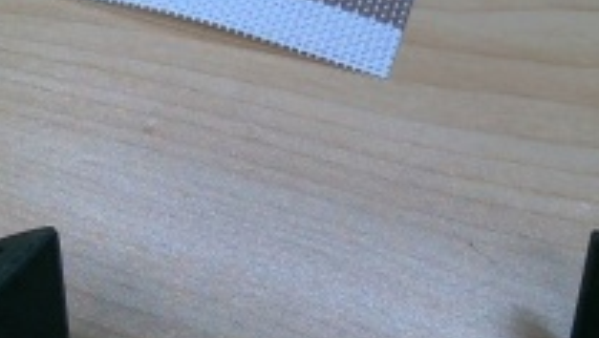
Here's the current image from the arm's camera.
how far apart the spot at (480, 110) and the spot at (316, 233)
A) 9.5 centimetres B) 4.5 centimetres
B) 4.5 centimetres
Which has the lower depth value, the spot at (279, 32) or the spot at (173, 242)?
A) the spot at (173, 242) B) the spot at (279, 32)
A) the spot at (173, 242)
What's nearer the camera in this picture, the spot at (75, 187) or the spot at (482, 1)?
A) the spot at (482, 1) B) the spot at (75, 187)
B) the spot at (75, 187)
